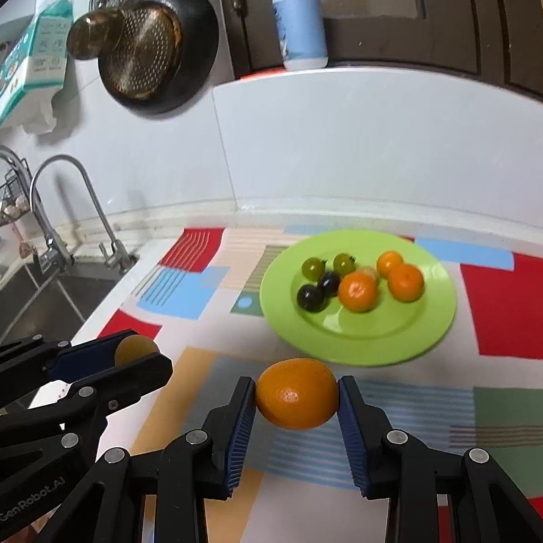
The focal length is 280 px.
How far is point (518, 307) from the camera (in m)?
0.266
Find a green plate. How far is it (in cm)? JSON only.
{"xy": [392, 333], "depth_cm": 26.2}
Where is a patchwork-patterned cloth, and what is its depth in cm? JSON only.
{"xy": [529, 380], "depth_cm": 20.2}
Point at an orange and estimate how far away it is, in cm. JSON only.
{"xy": [297, 394], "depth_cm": 10.1}
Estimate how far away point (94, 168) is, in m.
0.415
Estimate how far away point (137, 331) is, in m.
0.310
